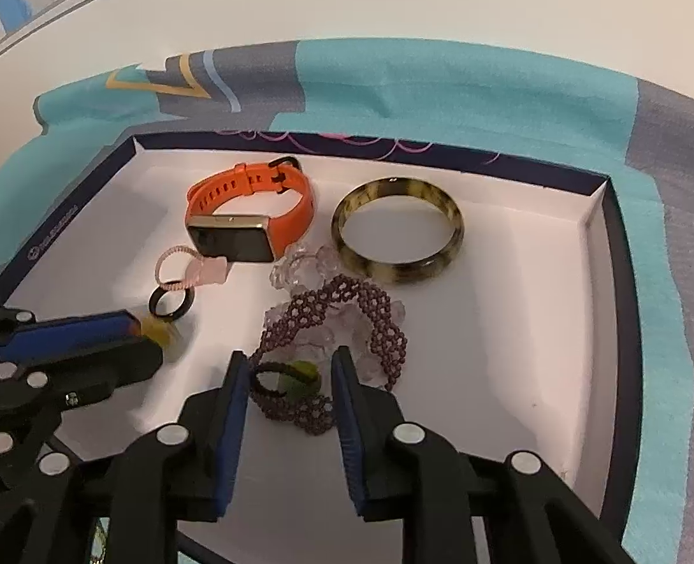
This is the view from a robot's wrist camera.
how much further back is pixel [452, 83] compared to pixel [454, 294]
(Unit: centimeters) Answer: Subtracting the depth of pixel [454, 294] from that of pixel [452, 83] gives 7.9 cm.
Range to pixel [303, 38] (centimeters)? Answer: Pixel [303, 38] sits 26.3 cm from the camera.
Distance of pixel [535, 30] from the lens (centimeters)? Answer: The z-distance from the camera to pixel [535, 30] is 20.1 cm.
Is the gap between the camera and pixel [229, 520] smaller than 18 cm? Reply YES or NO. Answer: YES
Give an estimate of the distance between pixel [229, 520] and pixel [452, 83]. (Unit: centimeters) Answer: distance from pixel [229, 520] to pixel [452, 83] is roughly 27.4 cm
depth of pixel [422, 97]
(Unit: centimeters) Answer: Seen from the camera, pixel [422, 97] lies at a depth of 25.1 cm.
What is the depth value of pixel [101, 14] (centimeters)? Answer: Relative to the camera, pixel [101, 14] sits at a depth of 27.8 cm.
